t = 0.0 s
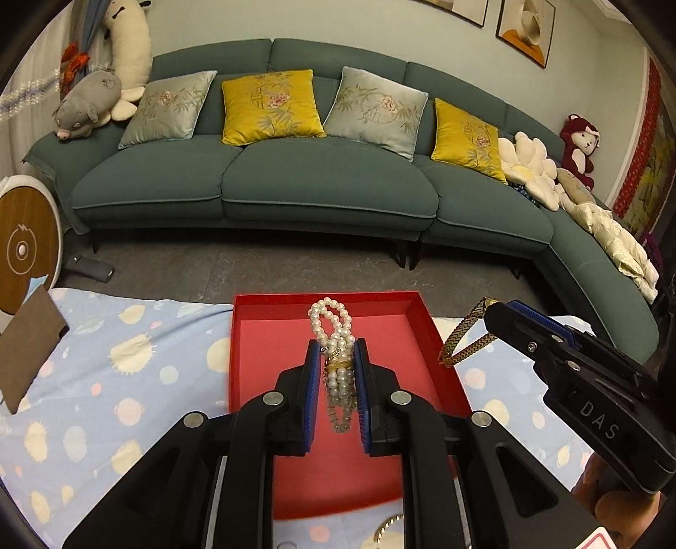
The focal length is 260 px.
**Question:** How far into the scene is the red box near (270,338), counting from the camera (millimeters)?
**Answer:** around 310 mm

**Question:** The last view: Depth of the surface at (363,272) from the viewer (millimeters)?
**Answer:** around 1020 mm

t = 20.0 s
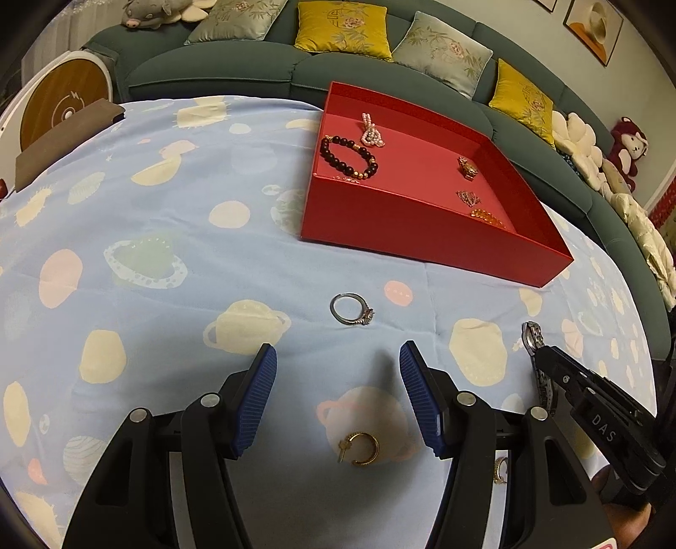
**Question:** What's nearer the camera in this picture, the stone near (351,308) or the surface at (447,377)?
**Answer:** the surface at (447,377)

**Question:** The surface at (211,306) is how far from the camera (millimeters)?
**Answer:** around 129 mm

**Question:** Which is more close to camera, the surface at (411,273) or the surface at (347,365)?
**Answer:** the surface at (347,365)

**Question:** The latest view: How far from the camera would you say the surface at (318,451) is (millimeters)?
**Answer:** around 102 mm

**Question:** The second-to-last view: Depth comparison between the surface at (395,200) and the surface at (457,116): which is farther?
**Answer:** the surface at (457,116)

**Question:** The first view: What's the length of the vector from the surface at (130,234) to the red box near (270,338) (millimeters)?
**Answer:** around 1164 mm

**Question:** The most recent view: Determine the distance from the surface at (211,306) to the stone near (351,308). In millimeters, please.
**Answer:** around 79 mm

